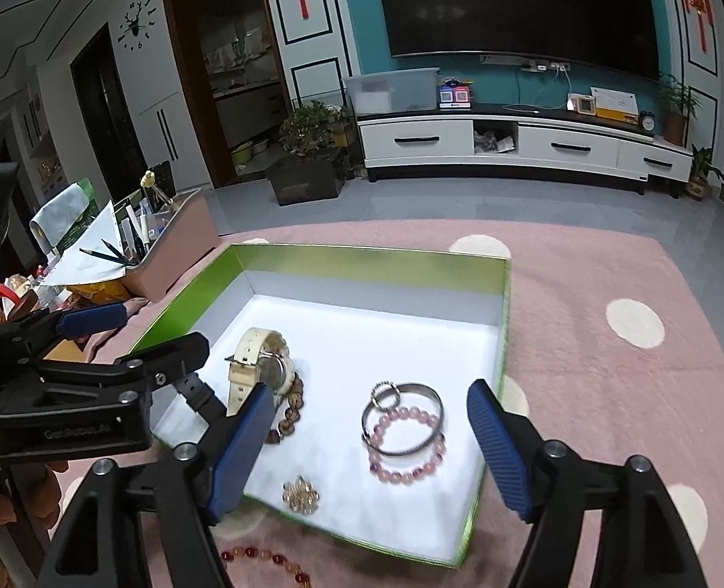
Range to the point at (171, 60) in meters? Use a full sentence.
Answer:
From the viewpoint of this photo, the point at (171, 60) is 1.7 m away.
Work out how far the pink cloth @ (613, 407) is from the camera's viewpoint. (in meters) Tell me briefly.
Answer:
The pink cloth @ (613, 407) is at a depth of 0.2 m.
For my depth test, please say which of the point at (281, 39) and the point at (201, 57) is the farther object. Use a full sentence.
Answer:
When the point at (281, 39) and the point at (201, 57) are compared by camera distance, the farther is the point at (201, 57).
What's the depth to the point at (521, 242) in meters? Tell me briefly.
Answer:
The point at (521, 242) is at a depth of 0.4 m.
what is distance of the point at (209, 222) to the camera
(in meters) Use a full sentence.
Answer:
By my estimate, the point at (209, 222) is 0.5 m from the camera.
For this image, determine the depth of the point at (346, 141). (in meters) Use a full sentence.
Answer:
From the lens, the point at (346, 141) is about 1.8 m away.
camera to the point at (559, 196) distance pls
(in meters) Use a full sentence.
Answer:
The camera sees the point at (559, 196) at a depth of 1.4 m.
